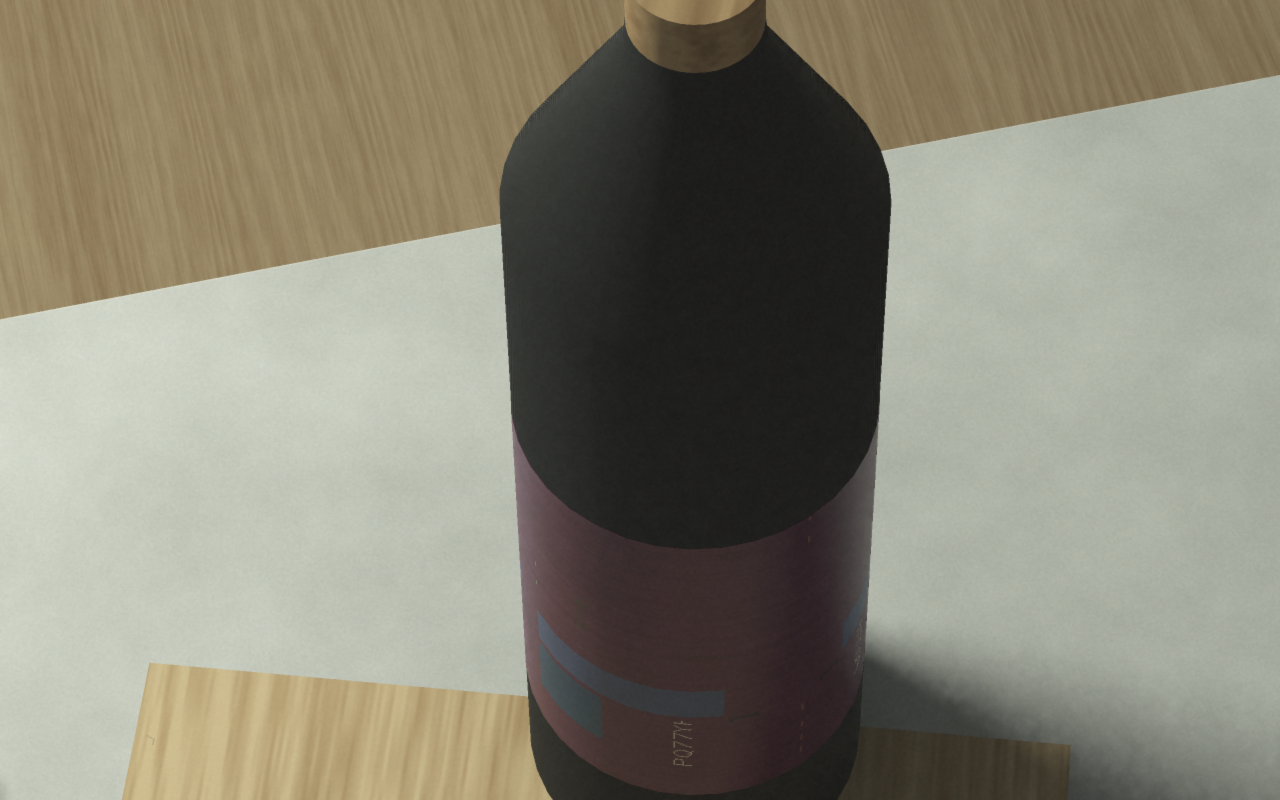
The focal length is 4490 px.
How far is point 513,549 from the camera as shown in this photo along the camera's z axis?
123.1 centimetres

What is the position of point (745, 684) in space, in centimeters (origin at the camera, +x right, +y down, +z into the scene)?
(2.6, 7.0, 109.9)

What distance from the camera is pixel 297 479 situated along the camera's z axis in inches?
49.00

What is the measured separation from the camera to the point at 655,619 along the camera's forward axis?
1.073 meters

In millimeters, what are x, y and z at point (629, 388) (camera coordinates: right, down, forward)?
(-2, -3, 996)

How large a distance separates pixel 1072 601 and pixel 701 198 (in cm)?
29.2

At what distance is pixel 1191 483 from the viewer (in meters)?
1.241

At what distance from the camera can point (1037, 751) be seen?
1192 millimetres

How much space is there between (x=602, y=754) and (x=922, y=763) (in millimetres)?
100

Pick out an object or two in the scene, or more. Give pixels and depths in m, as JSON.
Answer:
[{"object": "bottle", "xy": [695, 411], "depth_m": 0.999}]

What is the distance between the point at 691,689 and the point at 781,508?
7.6 cm

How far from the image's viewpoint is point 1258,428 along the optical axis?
125.1cm

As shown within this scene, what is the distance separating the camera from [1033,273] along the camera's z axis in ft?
4.207

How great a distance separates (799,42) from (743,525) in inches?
51.31

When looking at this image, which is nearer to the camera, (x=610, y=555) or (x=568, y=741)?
(x=610, y=555)

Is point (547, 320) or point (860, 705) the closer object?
point (547, 320)

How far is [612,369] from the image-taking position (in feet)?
3.258

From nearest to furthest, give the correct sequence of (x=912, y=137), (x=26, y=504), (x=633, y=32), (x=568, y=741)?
1. (x=633, y=32)
2. (x=568, y=741)
3. (x=26, y=504)
4. (x=912, y=137)
